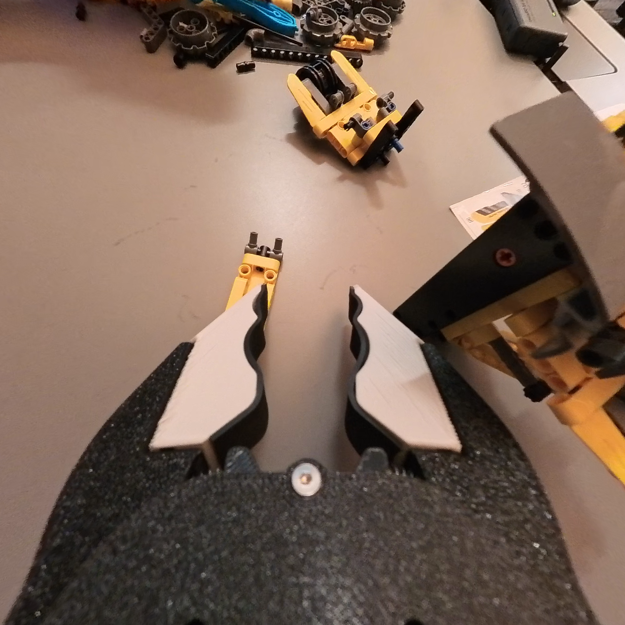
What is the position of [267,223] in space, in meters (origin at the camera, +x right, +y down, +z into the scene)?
(-0.032, -0.063, 0.185)

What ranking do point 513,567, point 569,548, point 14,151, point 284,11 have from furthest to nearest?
point 284,11
point 14,151
point 569,548
point 513,567

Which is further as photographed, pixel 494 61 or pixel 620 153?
pixel 494 61

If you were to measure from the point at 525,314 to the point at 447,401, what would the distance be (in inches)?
2.25

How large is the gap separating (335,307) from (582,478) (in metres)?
0.179

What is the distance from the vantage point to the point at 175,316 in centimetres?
15.6

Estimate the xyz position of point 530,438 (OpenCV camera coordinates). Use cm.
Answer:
(13.3, 7.7, 16.0)

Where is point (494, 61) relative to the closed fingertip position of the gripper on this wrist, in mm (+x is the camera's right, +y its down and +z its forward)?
(199, -260, 134)

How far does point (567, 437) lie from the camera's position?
6.41 inches

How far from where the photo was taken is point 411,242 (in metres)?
0.196

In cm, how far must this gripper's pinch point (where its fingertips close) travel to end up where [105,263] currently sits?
12.8

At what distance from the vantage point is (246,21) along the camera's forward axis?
0.787 ft

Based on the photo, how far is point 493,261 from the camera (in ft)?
0.322

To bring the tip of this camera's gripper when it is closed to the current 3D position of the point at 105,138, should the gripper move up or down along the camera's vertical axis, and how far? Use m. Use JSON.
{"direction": "up", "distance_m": 0.111}

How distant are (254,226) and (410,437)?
6.41 inches

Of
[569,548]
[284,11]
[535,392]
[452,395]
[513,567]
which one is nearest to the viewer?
[513,567]

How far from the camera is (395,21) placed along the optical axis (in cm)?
28.5

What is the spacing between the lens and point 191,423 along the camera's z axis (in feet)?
0.218

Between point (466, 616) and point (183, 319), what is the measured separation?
15.9 centimetres

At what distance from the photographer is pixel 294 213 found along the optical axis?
0.191 m

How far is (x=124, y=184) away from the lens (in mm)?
180

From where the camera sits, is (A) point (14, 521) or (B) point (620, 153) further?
(A) point (14, 521)

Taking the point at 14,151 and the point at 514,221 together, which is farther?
the point at 14,151

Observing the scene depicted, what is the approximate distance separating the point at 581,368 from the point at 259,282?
0.507ft

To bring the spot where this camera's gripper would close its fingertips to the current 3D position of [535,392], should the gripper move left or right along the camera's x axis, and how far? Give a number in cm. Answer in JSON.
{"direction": "right", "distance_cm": 9.8}

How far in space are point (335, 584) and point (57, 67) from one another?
0.348 meters

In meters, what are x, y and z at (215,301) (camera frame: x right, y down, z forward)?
(-0.060, -0.007, 0.162)
